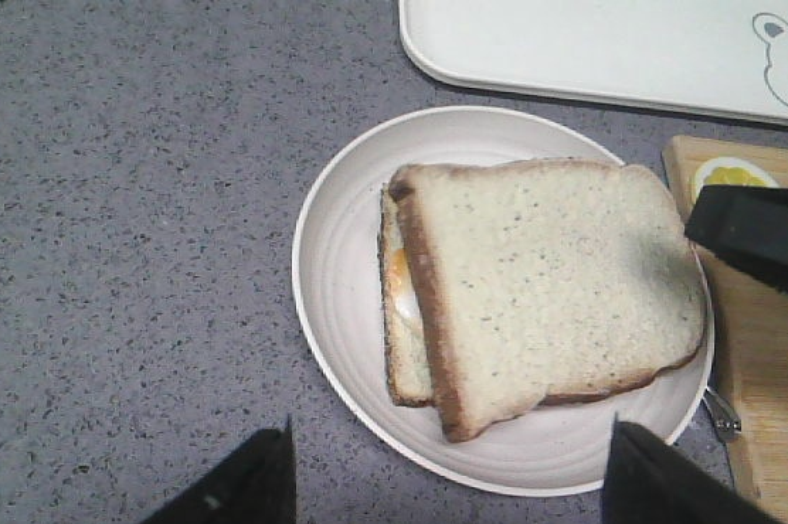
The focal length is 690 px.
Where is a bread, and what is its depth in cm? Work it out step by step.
Location: (554, 268)
Endpoints: (523, 162), (582, 401)
Apparent size = √((582 − 523)² + (401 − 162)²) = 246 px
Physical size ≈ 11.5 cm
Distance from the camera = focal length × physical size ÷ apparent size = 690 × 11.5 ÷ 246 = 32.3 cm
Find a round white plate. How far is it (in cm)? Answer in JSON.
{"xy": [549, 452], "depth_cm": 30.5}
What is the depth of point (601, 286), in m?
0.313
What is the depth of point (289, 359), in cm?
30.0
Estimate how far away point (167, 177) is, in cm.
32.6
